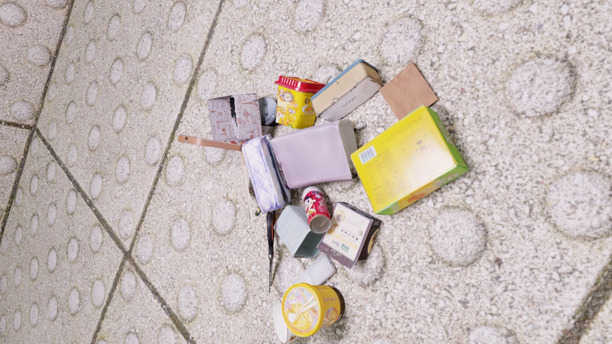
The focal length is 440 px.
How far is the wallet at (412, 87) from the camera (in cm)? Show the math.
Opposite edges: (404, 68), (430, 105)
Physical size ≈ 10.4 cm
Apparent size = √((430 - 404)² + (105 - 68)²) = 45 px
Depth = focal length · physical size / apparent size = 440 · 10.4 / 45 = 101.7 cm
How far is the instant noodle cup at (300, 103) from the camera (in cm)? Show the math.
Opposite edges: (299, 78), (299, 128)
Physical size ≈ 13.5 cm
Apparent size = 128 - 78 = 50 px
Depth = focal length · physical size / apparent size = 440 · 13.5 / 50 = 118.8 cm
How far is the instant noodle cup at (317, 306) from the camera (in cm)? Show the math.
Opposite edges: (281, 309), (345, 309)
Physical size ≈ 15.0 cm
Apparent size = 345 - 281 = 64 px
Depth = focal length · physical size / apparent size = 440 · 15.0 / 64 = 103.1 cm
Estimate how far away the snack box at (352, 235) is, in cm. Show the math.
Opposite edges: (362, 211), (340, 263)
Physical size ≈ 13.5 cm
Apparent size = √((362 - 340)² + (263 - 211)²) = 56 px
Depth = focal length · physical size / apparent size = 440 · 13.5 / 56 = 106.1 cm
